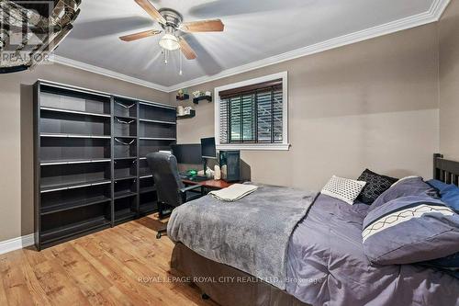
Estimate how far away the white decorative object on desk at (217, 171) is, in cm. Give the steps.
Edges: (217, 164), (217, 180)
Actual size ≈ 25.3 cm
Apparent size = 180 - 164 = 16 px
Focal length ≈ 190 px
Distance from the camera = focal length · actual size / apparent size = 190 · 25.3 / 16 = 300.4 cm
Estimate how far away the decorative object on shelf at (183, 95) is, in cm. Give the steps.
Edges: (175, 95), (189, 95)
Actual size ≈ 27.0 cm
Apparent size = 189 - 175 = 14 px
Distance from the camera = focal length · actual size / apparent size = 190 · 27.0 / 14 = 366.4 cm
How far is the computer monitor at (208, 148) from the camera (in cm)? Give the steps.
Edges: (208, 137), (208, 157)
Actual size ≈ 35.8 cm
Apparent size = 157 - 137 = 20 px
Distance from the camera = focal length · actual size / apparent size = 190 · 35.8 / 20 = 340.1 cm
